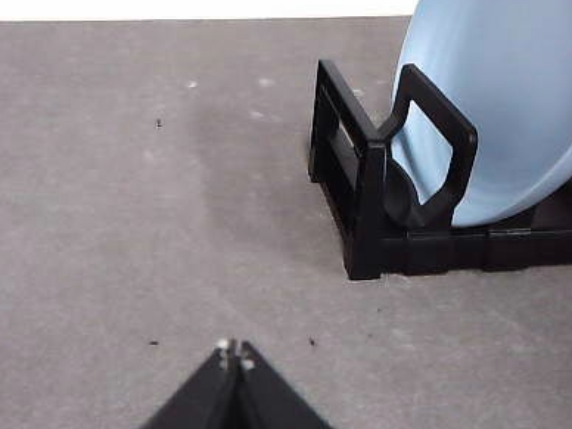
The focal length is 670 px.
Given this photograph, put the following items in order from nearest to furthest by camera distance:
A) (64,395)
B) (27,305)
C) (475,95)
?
1. (64,395)
2. (27,305)
3. (475,95)

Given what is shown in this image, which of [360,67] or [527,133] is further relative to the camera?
[360,67]

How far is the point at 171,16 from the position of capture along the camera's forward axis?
2.377 ft

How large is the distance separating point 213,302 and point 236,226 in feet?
0.229

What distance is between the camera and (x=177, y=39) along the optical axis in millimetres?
656

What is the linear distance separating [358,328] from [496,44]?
0.191 m

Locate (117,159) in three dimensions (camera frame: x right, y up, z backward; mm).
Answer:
(-113, 37, -441)

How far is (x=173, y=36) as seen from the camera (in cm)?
66.4

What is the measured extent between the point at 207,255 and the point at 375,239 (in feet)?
0.291

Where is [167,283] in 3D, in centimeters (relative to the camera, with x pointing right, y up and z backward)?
(-6.0, -3.5, -33.3)

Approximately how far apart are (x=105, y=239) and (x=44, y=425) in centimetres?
12.8

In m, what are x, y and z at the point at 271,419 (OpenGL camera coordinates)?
(-0.002, -0.030, -0.096)

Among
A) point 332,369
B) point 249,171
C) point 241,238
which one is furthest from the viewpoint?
point 249,171

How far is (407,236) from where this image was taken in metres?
0.346

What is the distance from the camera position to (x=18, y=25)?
2.218 ft

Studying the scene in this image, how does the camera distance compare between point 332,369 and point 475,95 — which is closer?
point 332,369

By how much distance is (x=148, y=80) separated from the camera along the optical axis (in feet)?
1.844

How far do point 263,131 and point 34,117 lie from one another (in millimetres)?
172

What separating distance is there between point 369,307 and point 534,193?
0.296ft

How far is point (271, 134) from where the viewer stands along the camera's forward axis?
487mm

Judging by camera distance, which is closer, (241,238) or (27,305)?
(27,305)

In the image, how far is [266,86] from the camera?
1.849 ft

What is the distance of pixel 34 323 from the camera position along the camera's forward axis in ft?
0.989
